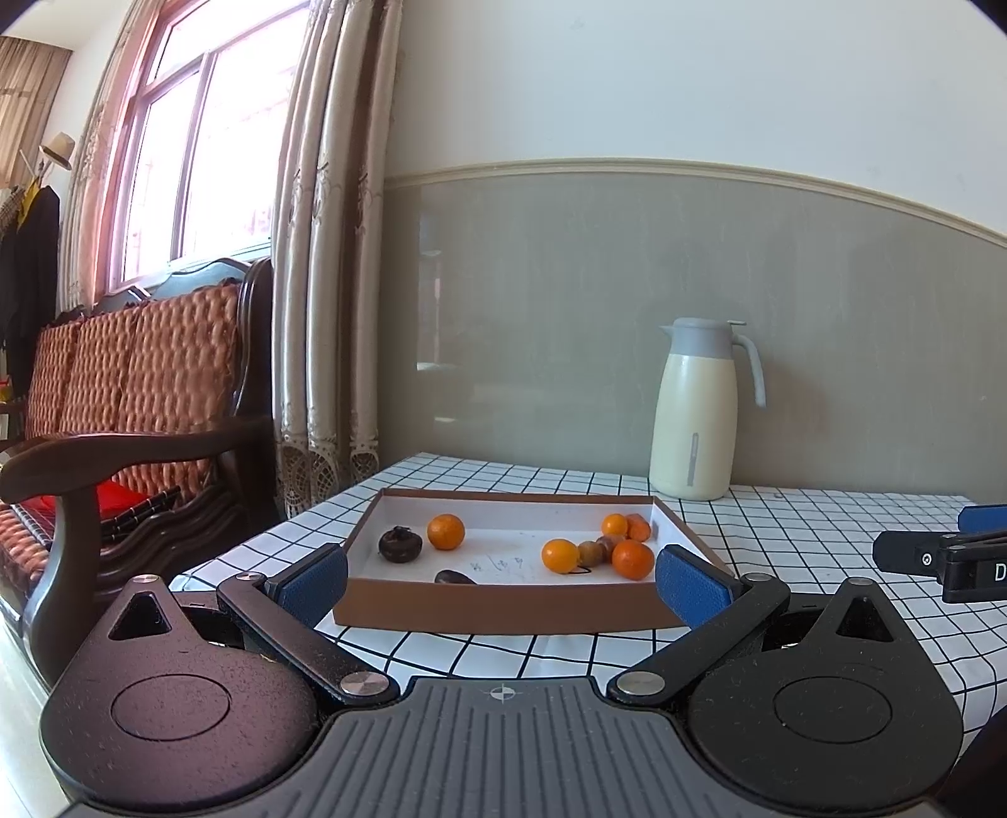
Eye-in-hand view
Q1. Counting objects from the left edge of the photo, would the dark mangosteen be counted before the cream thermos jug?
A1. yes

Q2. Suppose the dark mangosteen and the cream thermos jug switched positions. On which side of the cream thermos jug would the dark mangosteen then be, left or right?
A2. right

Q3. After mirroring the image left-to-right, which would appear higher, the dark mangosteen or the cream thermos jug?
A3. the cream thermos jug

